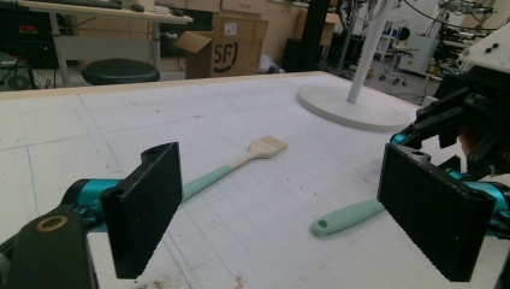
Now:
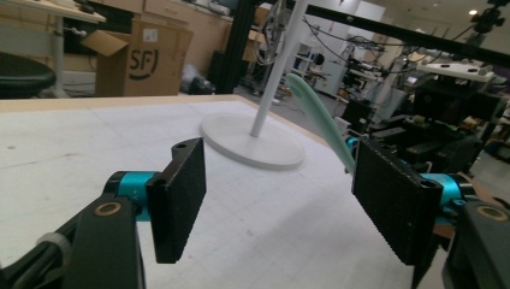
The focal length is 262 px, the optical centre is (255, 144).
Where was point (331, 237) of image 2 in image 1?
hidden
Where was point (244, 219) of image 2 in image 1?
[358, 169]
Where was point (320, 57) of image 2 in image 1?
[405, 31]
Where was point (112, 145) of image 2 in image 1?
[227, 109]
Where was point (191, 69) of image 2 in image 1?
[267, 59]
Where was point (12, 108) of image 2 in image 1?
[150, 86]
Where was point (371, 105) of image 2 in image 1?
hidden
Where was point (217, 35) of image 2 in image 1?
[289, 23]
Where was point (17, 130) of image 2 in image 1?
[157, 100]
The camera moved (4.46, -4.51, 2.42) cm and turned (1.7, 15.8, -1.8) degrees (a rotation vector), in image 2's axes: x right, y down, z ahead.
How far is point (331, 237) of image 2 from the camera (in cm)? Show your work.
In image 1: hidden, so can't triangulate
Depth by eye ≈ 32.1 cm
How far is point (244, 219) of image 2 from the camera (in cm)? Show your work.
In image 1: (358, 169)
Lens distortion: small
With the camera's turn undone = (358, 169) rotated by (-1.7, -15.8, 1.8) degrees = (280, 177)
Shift in y = 177 - 219 = -42 px
Pixels from centre = 177 - 144 = 33 px
Depth = (focal length × move down - pixels from centre × move ahead) / shift = (262 × (-4.51) - 33 × 2.42) / (-42) = (-1181.62 - 79.86) / (-42) = -1261.48 / (-42) = 30.0 cm
